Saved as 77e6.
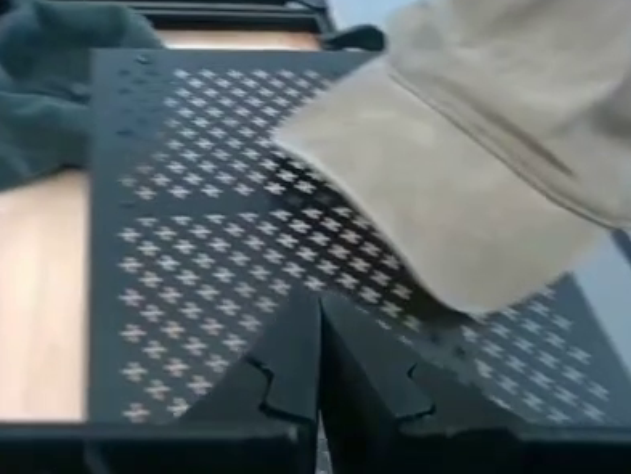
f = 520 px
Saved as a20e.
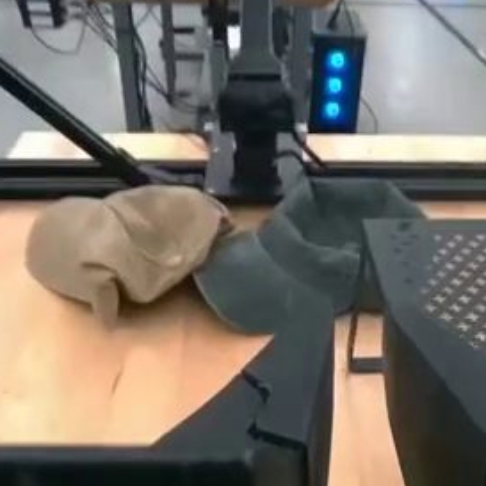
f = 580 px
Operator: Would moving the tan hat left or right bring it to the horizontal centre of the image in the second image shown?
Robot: right
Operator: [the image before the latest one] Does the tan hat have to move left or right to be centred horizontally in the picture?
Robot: left
